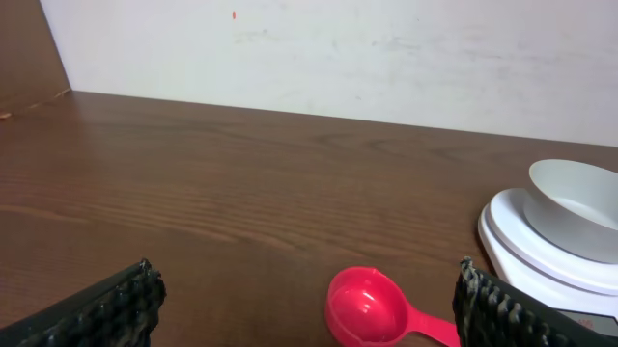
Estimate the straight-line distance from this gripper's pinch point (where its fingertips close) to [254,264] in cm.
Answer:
21.2

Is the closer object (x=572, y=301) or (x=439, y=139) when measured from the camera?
(x=572, y=301)

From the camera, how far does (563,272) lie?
267 mm

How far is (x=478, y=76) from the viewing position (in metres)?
0.533

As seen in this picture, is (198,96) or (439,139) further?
(198,96)

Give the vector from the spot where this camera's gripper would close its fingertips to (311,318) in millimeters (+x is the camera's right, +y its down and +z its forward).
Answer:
(1, 84, 158)

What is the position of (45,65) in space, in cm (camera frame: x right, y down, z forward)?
(-47.2, -19.4, 55.2)

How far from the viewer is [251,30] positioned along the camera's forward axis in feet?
1.705

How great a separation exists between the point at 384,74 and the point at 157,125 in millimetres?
394

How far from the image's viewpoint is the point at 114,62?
0.564 metres

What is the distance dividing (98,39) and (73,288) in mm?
472

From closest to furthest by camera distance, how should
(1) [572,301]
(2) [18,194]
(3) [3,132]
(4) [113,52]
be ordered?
(1) [572,301] < (2) [18,194] < (3) [3,132] < (4) [113,52]

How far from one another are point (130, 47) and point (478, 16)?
58.3 centimetres

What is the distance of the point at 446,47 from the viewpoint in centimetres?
51.2

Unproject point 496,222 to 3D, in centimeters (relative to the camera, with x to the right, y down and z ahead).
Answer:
(19.0, 4.9, 31.9)

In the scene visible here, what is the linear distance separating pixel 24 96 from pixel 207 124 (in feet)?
1.027

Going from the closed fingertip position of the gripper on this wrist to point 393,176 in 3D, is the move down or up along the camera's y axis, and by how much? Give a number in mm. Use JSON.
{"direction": "up", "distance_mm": 30}

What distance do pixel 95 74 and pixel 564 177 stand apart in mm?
740

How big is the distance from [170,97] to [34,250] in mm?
373

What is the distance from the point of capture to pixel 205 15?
1.684 ft

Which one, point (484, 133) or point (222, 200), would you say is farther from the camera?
point (484, 133)

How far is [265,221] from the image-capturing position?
0.345m

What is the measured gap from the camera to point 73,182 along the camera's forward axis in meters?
0.378

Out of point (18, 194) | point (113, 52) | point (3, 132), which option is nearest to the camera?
point (18, 194)

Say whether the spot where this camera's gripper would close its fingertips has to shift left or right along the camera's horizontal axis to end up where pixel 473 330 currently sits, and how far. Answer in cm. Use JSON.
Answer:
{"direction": "right", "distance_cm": 4.8}

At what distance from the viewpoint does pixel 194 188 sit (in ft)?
1.268

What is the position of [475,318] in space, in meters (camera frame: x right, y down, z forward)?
(0.047, 0.041, 0.088)
